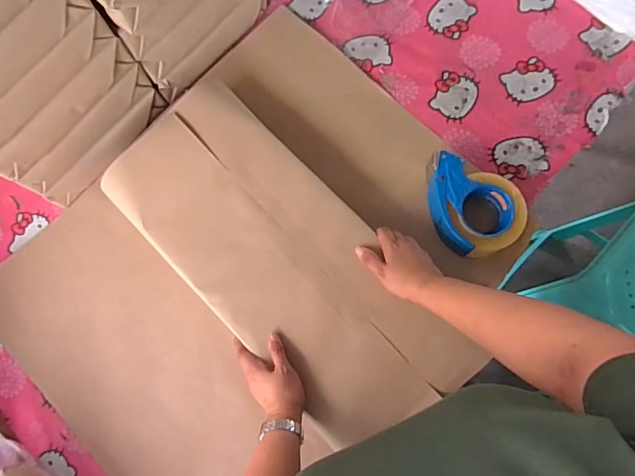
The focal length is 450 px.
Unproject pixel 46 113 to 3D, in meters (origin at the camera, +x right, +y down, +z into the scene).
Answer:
(-0.382, -0.172, 0.623)

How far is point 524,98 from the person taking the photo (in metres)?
0.794

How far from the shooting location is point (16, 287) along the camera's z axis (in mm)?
728

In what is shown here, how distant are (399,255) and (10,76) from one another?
0.544 m

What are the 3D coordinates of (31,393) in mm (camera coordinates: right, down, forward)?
(-464, 253, 676)

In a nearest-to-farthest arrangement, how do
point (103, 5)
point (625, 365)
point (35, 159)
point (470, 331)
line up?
point (625, 365)
point (470, 331)
point (103, 5)
point (35, 159)

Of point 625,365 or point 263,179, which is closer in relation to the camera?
point 625,365

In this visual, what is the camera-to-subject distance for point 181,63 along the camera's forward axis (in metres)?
0.777

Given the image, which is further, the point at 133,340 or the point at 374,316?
the point at 133,340

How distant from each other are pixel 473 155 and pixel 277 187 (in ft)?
1.095

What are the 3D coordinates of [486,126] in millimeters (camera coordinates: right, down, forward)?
(280, -181, 781)

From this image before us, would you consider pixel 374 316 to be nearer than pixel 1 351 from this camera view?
Yes

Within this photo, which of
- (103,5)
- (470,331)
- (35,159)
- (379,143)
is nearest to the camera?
(470,331)

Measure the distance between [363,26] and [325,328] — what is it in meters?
0.547

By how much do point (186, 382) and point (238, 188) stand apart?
316mm

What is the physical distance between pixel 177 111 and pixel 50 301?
0.383 metres

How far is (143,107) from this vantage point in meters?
0.762

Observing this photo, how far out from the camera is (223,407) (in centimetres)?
67.2

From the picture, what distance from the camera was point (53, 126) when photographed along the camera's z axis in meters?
0.646

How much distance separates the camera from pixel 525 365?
446mm

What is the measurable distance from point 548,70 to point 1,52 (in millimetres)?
807

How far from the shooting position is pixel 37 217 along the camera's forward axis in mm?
767

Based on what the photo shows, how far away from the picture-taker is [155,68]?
28.99 inches
